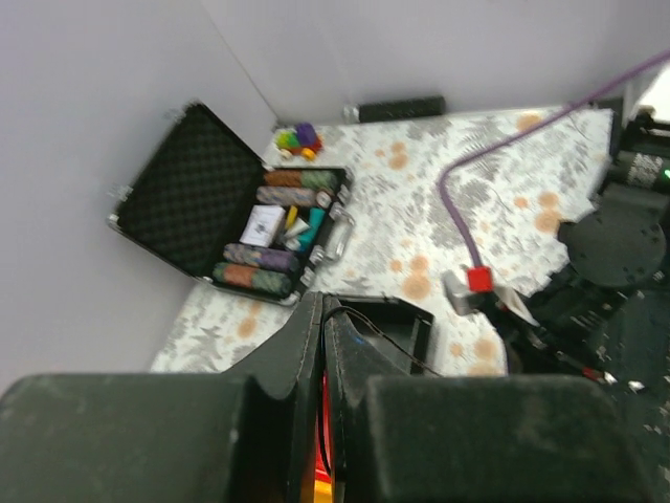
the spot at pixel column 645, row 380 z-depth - 46.6 cm
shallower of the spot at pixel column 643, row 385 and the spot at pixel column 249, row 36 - The spot at pixel column 643, row 385
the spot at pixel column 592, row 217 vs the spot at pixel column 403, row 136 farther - The spot at pixel column 403, row 136
